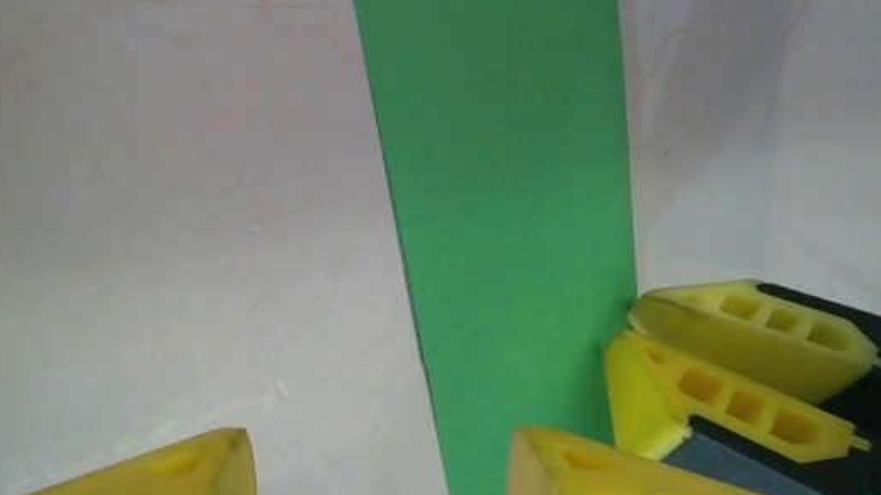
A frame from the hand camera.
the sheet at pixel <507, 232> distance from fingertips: 0.101 metres.
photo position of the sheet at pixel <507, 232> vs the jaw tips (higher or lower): Higher.
